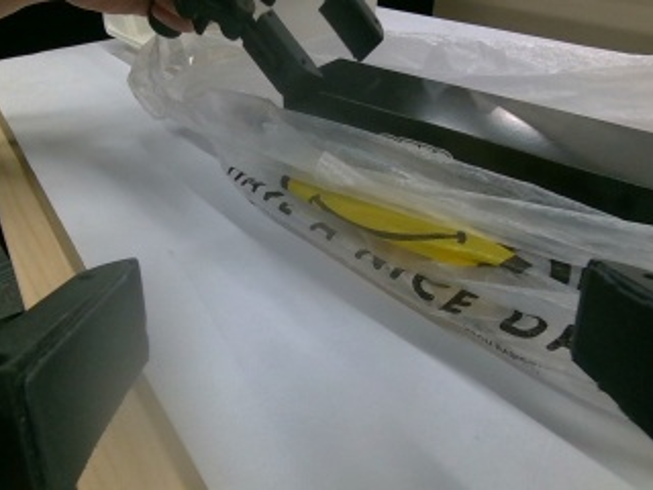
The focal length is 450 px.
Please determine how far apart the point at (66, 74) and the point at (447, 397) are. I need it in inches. That's roughly 19.3 inches.
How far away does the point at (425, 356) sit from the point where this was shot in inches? Approximately 6.5 inches.
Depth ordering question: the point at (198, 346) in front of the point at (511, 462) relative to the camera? no
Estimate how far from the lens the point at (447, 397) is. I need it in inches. I'd say 6.0 inches.
